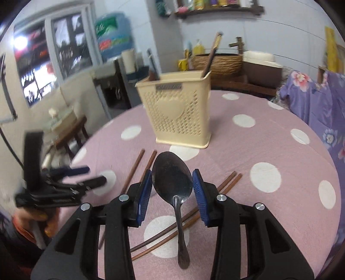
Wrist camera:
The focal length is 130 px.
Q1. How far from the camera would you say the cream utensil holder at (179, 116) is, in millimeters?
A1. About 257 mm.

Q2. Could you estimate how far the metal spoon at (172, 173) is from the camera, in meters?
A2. It's roughly 0.120 m from the lens.

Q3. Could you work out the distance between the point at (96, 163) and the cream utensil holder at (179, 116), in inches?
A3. Somewhere around 9.9 in.

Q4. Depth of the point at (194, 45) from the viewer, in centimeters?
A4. Around 97.6 cm.

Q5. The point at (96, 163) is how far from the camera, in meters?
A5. Looks like 0.312 m.

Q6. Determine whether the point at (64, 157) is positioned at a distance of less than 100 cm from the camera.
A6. Yes

